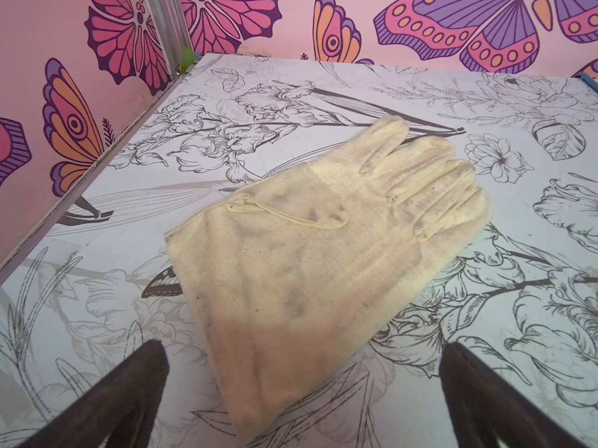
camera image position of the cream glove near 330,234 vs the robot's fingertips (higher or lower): Higher.
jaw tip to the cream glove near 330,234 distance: 11.0 cm.
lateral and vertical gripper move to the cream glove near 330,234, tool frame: Right by 1.8 cm / down by 2.4 cm.
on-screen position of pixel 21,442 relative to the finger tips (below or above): Below.
